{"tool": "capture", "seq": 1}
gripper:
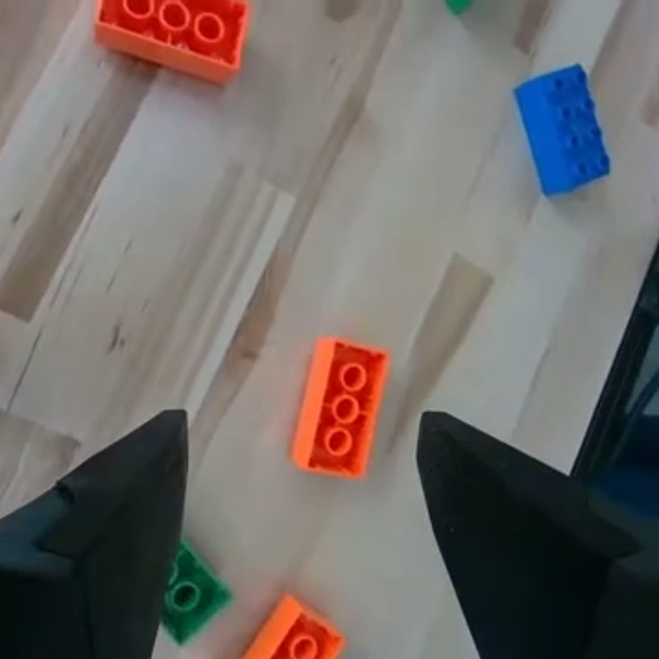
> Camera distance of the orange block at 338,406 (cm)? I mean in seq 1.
approx. 30.1 cm
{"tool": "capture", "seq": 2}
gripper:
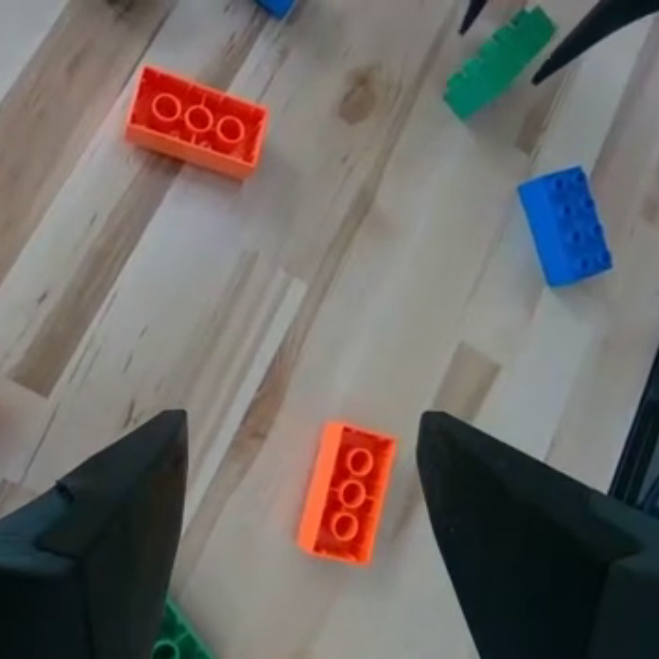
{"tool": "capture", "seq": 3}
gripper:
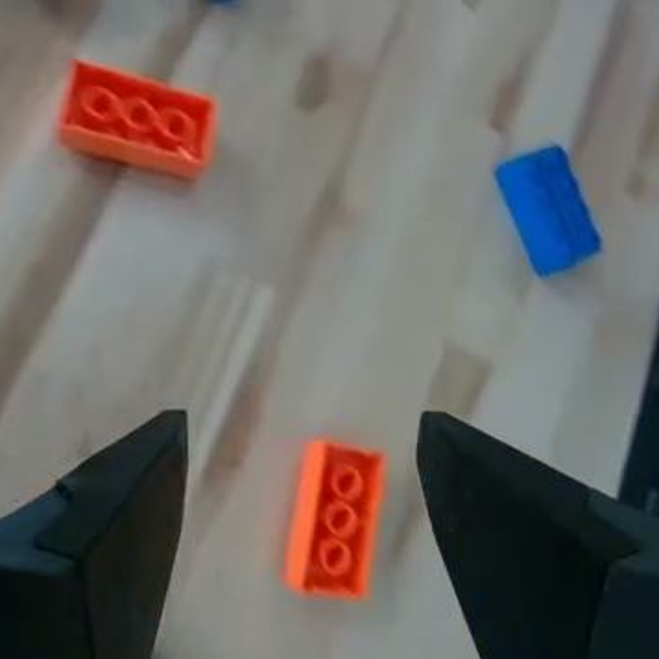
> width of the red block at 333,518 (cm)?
approx. 3.8 cm
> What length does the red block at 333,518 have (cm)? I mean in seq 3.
approx. 6.6 cm
